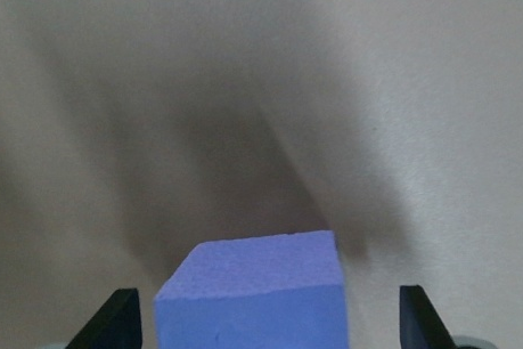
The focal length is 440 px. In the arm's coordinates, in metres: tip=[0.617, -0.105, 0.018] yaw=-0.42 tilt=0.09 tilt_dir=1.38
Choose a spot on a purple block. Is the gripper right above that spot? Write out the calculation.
Purple block: at (256, 324)
Where the gripper would land: (270, 292)
Offset right in the picture ≈ -0.002 m
Offset up in the picture ≈ 0.004 m
Picture right, in the arm's axes = (cos(yaw), sin(yaw)) = (cos(-0.42), sin(-0.42)) = (0.913, -0.408)
Picture up, in the arm's axes = (-sin(yaw), cos(yaw)) = (0.408, 0.913)
Move = offset right * picture right + offset up * picture up = -0.002 * (0.913, -0.408) + 0.004 * (0.408, 0.913) = (0.000, 0.004) m
Goal = tip + move = (0.617, -0.105) + (0.000, 0.004) = (0.617, -0.101) m
Distance to move = sqrt(0.000^2 + 0.004^2) = 0.004 m
Lined up (within 0.02 m)? 0.004 < 0.02, so yes
